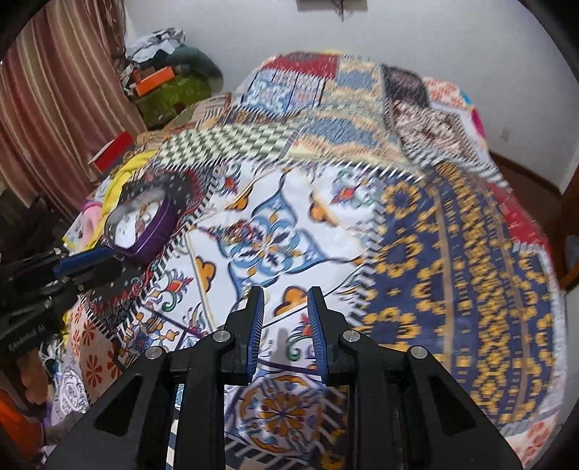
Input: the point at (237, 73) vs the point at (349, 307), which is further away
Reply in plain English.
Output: The point at (237, 73) is more distant.
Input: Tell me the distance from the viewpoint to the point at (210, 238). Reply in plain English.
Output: Around 0.227 m.
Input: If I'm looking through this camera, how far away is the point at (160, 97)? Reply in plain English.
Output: It's roughly 1.150 m from the lens.
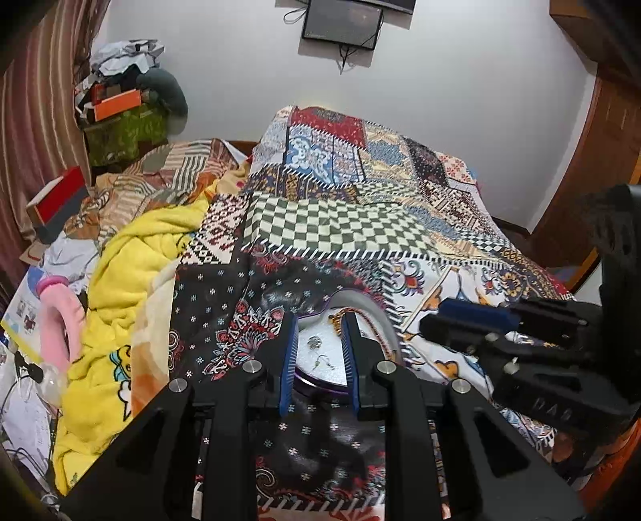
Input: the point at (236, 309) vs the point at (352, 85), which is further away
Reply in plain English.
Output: The point at (352, 85) is more distant.
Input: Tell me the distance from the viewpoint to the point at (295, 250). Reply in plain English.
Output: Around 0.283 m.
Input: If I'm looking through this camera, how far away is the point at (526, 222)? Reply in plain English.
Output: It's roughly 1.749 m from the lens.
